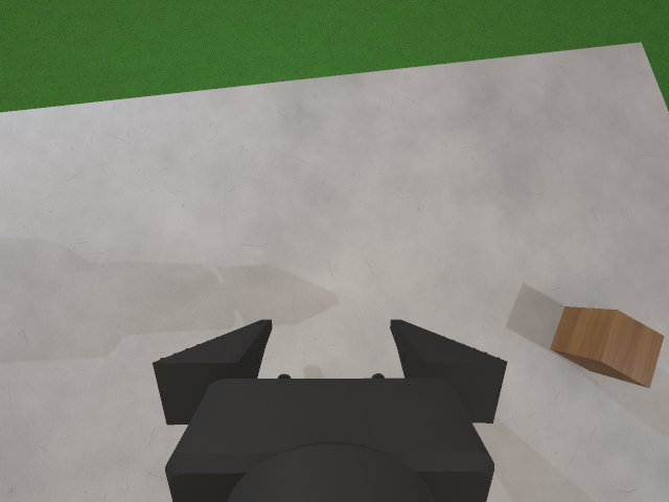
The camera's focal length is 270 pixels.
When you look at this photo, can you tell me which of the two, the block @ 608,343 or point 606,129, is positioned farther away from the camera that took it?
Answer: Point 606,129
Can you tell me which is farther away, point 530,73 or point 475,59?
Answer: Point 475,59
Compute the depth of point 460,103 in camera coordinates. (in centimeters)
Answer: 21.2 centimetres
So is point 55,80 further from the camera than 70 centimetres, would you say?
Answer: Yes
